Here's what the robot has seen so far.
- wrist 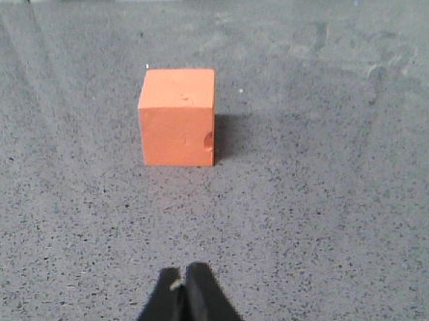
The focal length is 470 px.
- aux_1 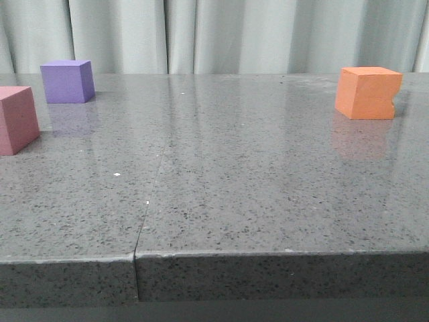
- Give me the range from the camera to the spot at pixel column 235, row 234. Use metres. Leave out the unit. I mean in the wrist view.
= 0.349
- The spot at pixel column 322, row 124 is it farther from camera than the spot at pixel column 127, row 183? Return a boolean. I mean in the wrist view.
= true
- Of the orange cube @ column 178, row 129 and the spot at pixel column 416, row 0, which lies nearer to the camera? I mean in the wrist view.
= orange cube @ column 178, row 129
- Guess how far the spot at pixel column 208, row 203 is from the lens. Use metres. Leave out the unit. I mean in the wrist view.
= 0.373
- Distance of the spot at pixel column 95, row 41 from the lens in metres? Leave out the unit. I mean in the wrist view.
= 0.585
